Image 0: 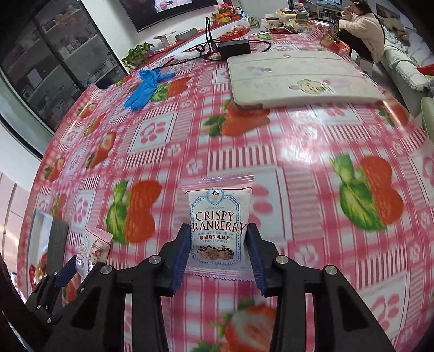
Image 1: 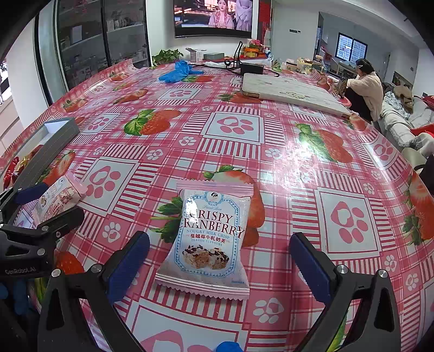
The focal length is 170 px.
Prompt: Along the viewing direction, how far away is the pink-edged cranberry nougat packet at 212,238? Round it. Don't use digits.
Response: Ten centimetres

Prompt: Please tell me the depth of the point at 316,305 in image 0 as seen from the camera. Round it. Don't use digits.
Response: Five centimetres

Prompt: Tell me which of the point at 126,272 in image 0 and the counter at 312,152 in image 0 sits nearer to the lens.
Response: The point at 126,272 in image 0

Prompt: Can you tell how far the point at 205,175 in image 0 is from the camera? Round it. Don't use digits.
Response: Sixteen centimetres

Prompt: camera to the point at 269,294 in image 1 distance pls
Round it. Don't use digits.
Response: Nine centimetres

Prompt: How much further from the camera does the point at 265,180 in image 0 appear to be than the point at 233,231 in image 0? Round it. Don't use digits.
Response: Four centimetres

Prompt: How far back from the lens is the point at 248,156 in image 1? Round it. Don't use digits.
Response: Seventeen centimetres

